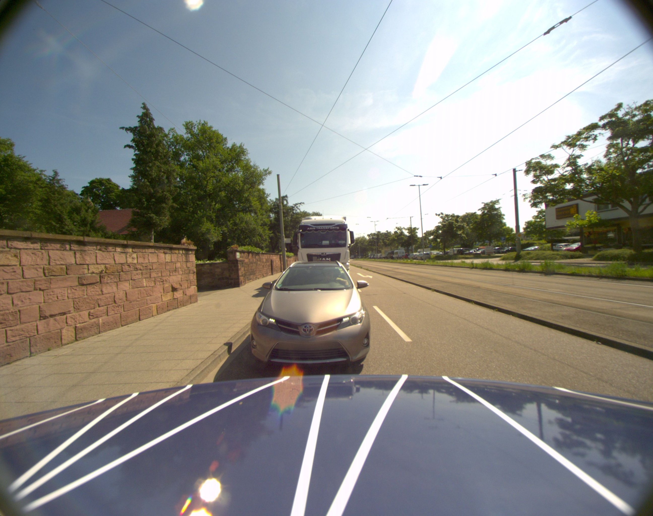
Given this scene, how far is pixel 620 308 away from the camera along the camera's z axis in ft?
19.1

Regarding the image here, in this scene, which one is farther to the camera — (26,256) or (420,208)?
(420,208)

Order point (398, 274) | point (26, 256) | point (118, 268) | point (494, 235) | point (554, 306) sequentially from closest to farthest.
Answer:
point (26, 256), point (118, 268), point (554, 306), point (398, 274), point (494, 235)

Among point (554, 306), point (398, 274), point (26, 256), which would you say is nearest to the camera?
point (26, 256)

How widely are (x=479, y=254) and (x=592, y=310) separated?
142 ft

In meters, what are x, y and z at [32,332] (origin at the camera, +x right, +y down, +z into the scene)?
(-4.65, 1.13, 3.61)

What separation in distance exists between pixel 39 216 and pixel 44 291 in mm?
34656

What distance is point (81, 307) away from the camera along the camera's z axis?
171 inches

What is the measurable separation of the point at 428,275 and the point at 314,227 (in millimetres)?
9718

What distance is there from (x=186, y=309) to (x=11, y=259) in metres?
4.31

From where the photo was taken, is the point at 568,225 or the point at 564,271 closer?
the point at 564,271

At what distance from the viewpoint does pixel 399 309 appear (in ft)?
23.2

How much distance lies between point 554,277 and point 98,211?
33.8 meters

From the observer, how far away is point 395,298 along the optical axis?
349 inches

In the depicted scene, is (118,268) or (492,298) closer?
(118,268)

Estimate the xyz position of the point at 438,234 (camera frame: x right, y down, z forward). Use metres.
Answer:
(21.41, -4.94, 44.16)

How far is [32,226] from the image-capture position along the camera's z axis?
24760 millimetres

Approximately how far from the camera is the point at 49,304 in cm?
385

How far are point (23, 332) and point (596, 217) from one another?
39.4 m

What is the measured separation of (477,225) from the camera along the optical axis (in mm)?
43825

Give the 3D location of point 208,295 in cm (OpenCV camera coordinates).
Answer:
(-560, 167, 1083)

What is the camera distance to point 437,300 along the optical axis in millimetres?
8385

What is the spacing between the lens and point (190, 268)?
308 inches
